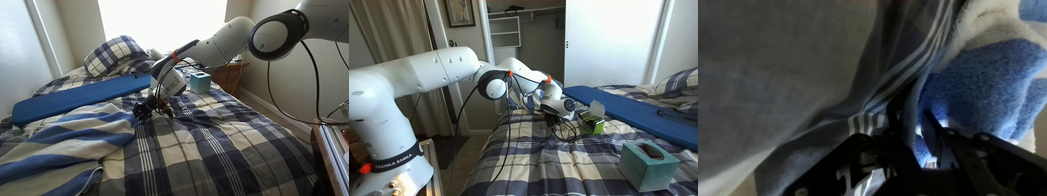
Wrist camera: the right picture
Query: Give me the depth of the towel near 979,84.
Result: 14.2 cm.
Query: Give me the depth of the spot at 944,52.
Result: 15.4 cm.
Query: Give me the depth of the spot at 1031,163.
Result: 9.6 cm.
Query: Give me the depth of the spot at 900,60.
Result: 12.6 cm.
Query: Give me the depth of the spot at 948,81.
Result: 15.4 cm.
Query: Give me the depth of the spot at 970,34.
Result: 14.9 cm.
